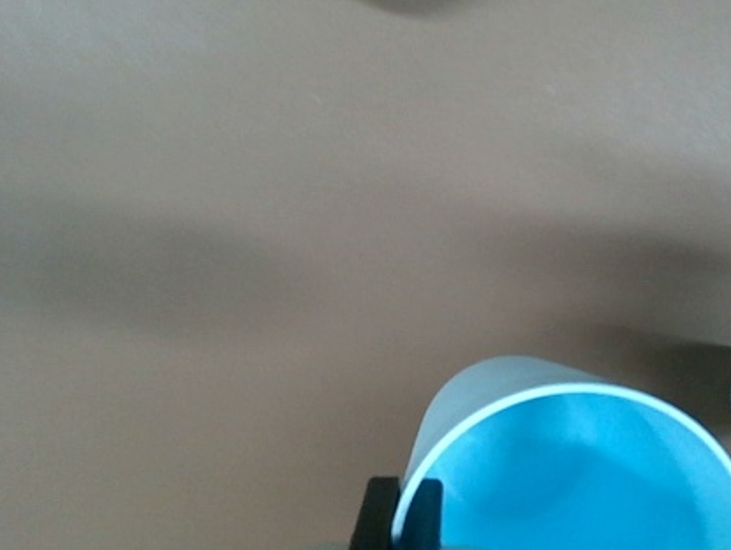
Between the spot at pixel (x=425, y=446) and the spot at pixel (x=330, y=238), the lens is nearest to the spot at pixel (x=425, y=446).
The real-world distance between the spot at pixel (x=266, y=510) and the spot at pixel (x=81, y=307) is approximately 18.5 cm.
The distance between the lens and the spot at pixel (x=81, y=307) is 45.5 cm.
